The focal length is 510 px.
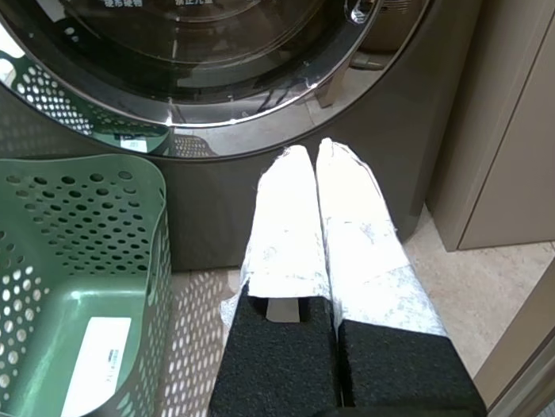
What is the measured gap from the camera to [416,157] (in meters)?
0.729

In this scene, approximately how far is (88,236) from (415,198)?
19.86 inches

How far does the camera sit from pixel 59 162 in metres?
0.657

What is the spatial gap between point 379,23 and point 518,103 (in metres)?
0.222

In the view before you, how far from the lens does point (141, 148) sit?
643 millimetres

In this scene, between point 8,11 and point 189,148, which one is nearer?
point 8,11

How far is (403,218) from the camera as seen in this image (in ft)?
2.774

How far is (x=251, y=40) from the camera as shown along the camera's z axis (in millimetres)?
554

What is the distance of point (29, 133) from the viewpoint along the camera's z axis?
63.0 cm

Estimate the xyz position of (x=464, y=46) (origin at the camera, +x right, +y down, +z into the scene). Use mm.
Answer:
(223, -193, 605)

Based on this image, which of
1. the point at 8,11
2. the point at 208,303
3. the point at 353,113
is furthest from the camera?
the point at 208,303

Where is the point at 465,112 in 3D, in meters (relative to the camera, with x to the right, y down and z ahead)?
(0.263, -0.134, 0.714)

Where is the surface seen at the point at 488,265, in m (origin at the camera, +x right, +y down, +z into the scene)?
(0.355, 0.096, 0.871)

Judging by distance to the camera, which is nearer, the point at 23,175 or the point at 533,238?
the point at 23,175

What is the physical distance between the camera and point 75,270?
835mm

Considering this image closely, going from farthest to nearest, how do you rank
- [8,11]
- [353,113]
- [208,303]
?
[208,303] → [353,113] → [8,11]

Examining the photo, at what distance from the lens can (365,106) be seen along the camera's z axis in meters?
0.634

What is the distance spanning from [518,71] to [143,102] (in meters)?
0.444

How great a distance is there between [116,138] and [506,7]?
48.8cm

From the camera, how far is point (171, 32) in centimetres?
53.7

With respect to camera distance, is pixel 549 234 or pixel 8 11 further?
pixel 549 234

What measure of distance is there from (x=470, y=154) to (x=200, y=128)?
0.390 m

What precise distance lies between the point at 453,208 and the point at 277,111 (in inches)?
14.78
